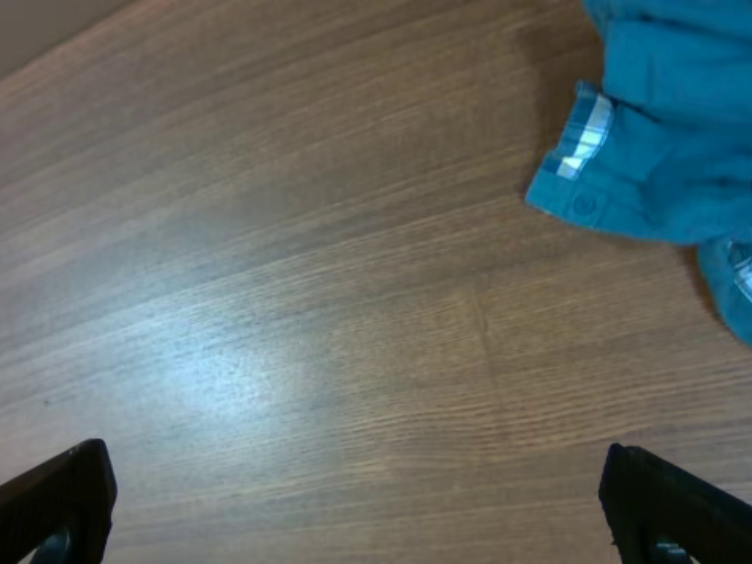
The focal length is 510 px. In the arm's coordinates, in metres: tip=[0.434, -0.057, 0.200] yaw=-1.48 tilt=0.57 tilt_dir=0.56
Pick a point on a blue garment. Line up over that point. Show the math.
Blue garment: pixel (713, 157)
Where the gripper would land: (472, 368)
Gap right in the picture ≈ 0.118 m
Gap up in the picture ≈ 0.107 m
Picture right, in the arm's axes = (cos(yaw), sin(yaw)) = (cos(-1.48), sin(-1.48)) = (0.091, -0.996)
Picture up, in the arm's axes = (-sin(yaw), cos(yaw)) = (0.996, 0.091)
Move = gap right × picture right + gap up × picture up = 0.118 × (0.091, -0.996) + 0.107 × (0.996, 0.091) = (0.117, -0.108) m
Target = tip + move = (0.434, -0.057) + (0.117, -0.108) = (0.551, -0.165) m
Length of the move = √(0.117² + (-0.108)²) = 0.159 m
Lined up before the move (within 0.02 m)? 0.159 ≥ 0.02, so no
